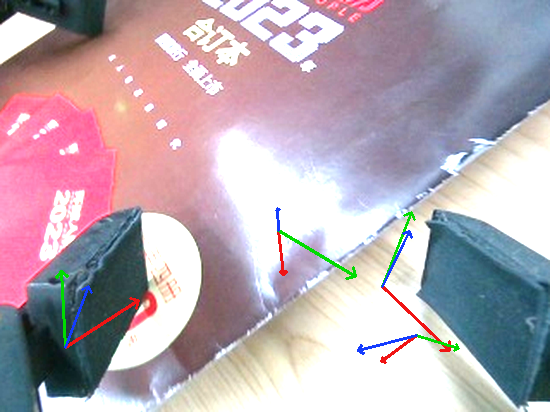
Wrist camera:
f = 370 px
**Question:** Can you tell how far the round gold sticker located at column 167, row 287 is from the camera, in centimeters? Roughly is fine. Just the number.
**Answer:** 9

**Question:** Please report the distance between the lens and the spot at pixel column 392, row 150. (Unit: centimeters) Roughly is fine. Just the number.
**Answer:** 11

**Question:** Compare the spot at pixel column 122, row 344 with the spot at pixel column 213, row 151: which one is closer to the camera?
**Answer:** spot at pixel column 122, row 344

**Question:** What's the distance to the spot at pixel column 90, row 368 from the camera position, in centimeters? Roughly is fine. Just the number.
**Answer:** 6

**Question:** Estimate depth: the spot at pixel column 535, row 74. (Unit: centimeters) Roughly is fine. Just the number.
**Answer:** 11

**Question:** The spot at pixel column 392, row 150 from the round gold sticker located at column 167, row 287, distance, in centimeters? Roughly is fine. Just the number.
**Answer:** 7

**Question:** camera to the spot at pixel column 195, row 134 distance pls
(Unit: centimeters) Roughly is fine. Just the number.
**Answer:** 13

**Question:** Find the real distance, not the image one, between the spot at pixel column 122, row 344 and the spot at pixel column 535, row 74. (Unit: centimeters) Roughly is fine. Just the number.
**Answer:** 13

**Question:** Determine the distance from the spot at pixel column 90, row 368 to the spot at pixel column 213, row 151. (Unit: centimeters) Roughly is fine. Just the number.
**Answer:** 8

